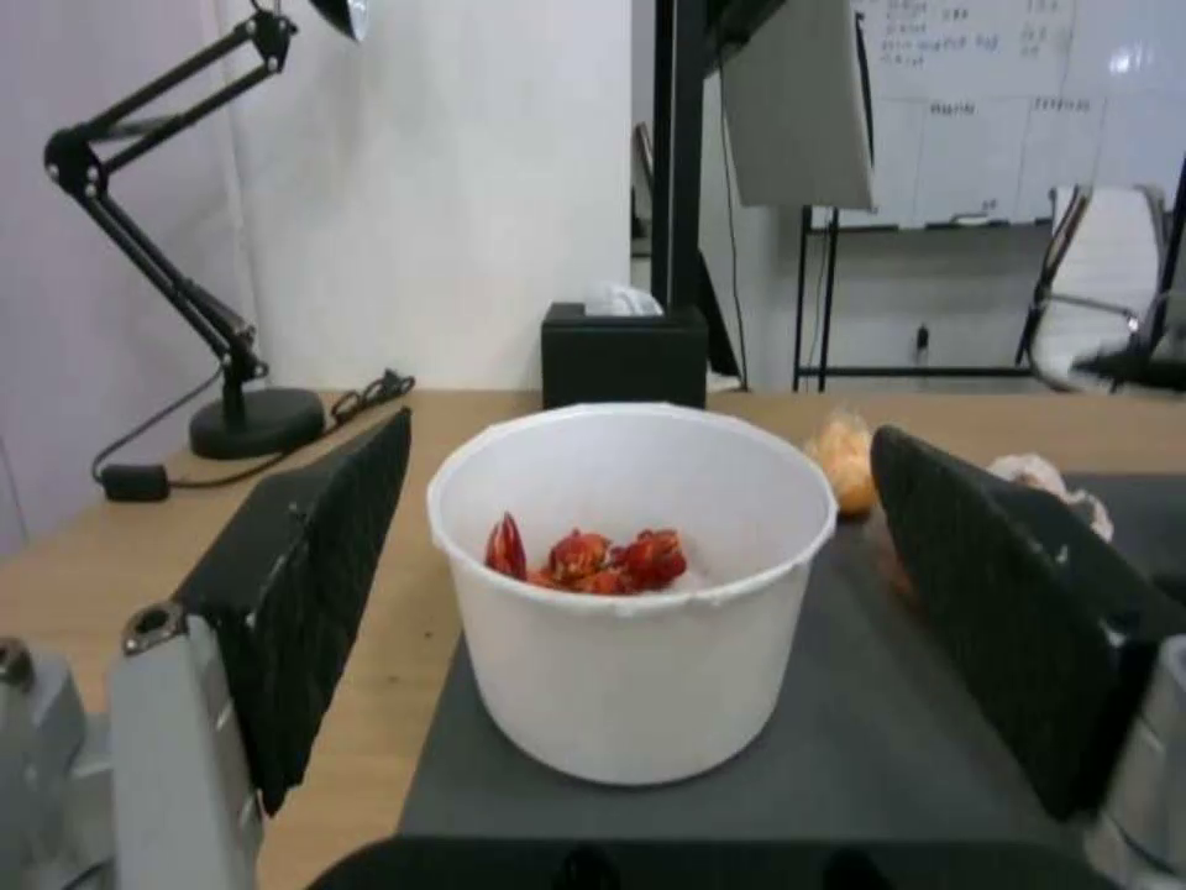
The bowl near (630, 606) is roughly 7.5in across.
